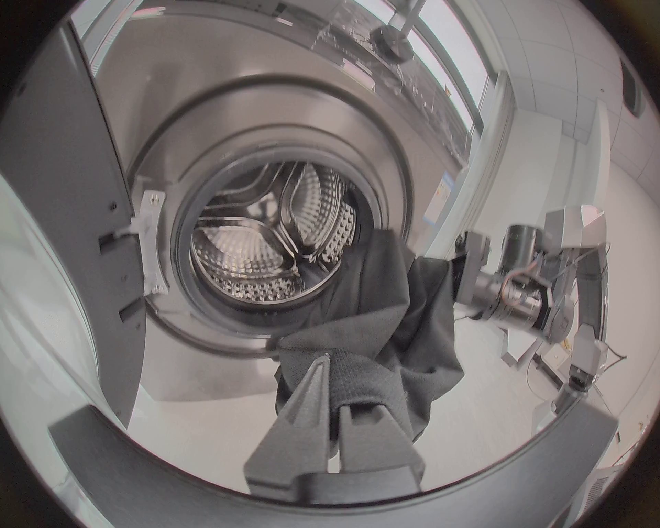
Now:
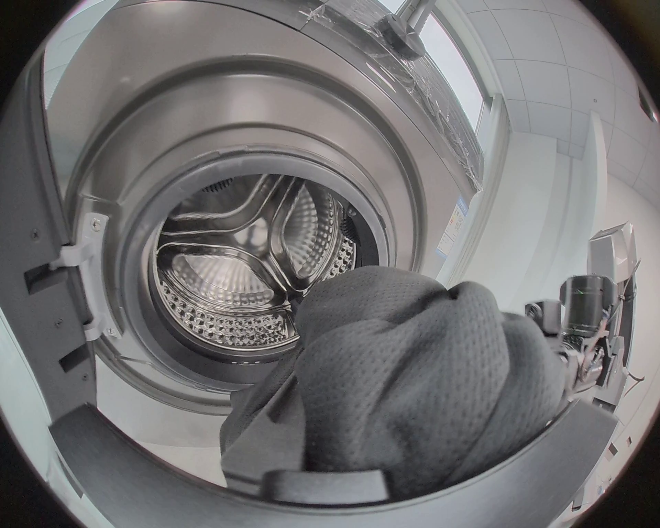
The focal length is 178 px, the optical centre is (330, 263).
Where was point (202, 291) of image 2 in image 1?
[218, 261]
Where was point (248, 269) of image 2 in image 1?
[259, 239]
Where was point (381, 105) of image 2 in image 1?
[374, 103]
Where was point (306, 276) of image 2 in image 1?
[312, 244]
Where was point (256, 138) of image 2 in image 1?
[281, 135]
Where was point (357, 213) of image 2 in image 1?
[356, 187]
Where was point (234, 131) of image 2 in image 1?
[265, 130]
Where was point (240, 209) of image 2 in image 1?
[253, 185]
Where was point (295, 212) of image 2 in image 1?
[301, 185]
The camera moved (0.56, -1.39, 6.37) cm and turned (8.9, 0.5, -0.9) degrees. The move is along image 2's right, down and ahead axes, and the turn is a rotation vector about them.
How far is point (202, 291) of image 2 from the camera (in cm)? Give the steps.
Same point in image 1: (218, 261)
Lens distortion: too large to triangulate
Estimated depth ≈ 40.7 cm
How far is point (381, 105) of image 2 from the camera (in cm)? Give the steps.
Same point in image 1: (374, 103)
Lens distortion: too large to triangulate
Estimated depth ≈ 12.9 cm
